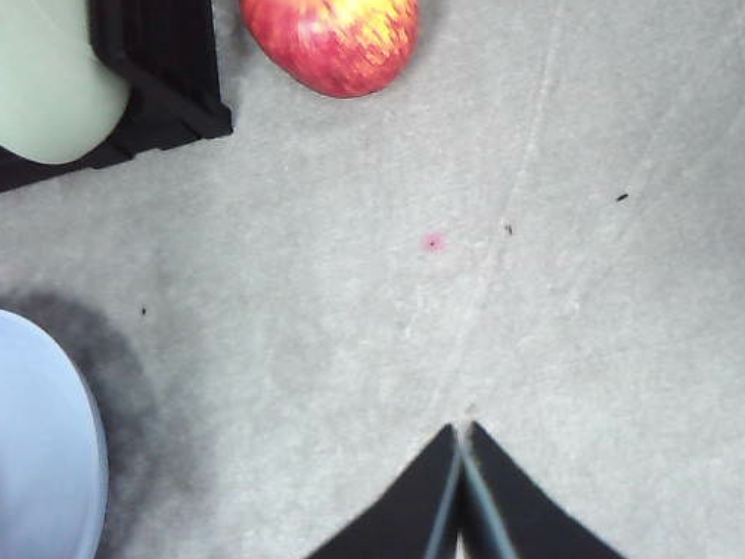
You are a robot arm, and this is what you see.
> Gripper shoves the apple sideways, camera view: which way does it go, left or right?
left
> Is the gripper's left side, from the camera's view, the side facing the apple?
yes
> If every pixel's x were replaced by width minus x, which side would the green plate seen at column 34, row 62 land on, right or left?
right
